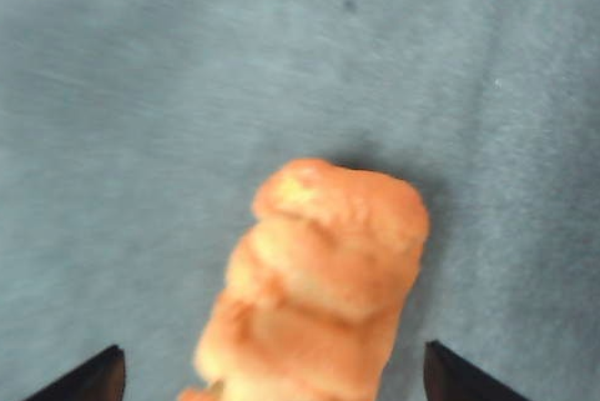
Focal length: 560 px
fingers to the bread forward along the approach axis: 3 cm
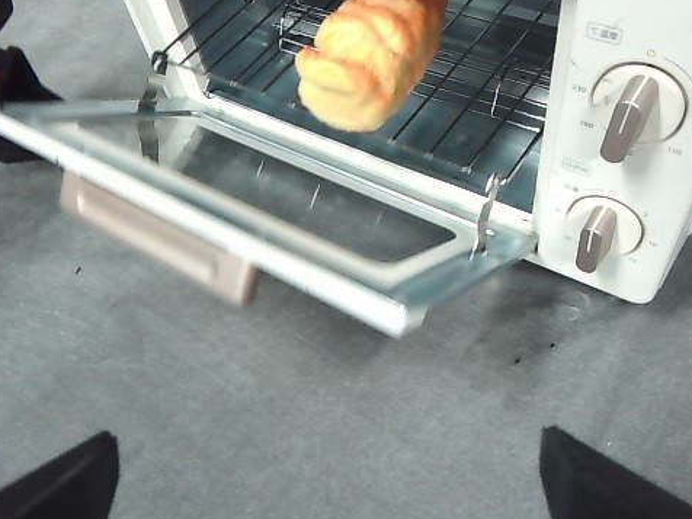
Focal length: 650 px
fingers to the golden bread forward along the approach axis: 28 cm
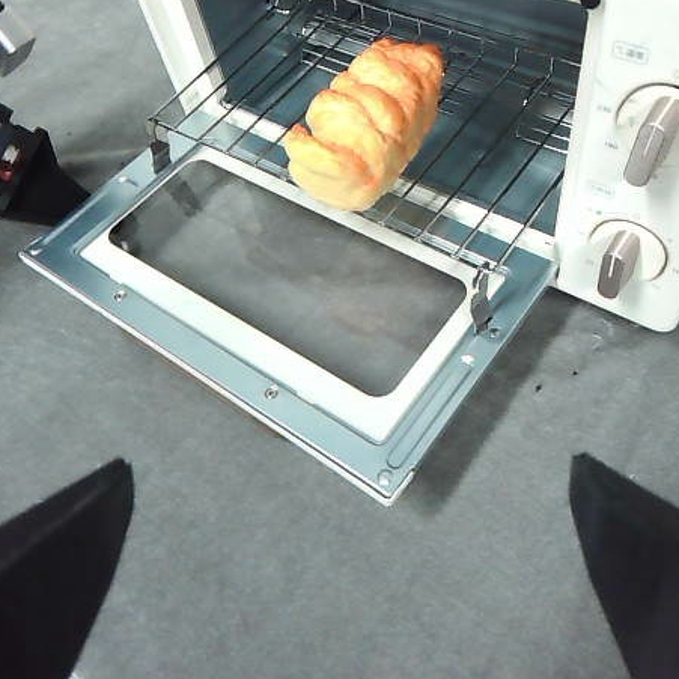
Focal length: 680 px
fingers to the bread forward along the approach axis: 26 cm
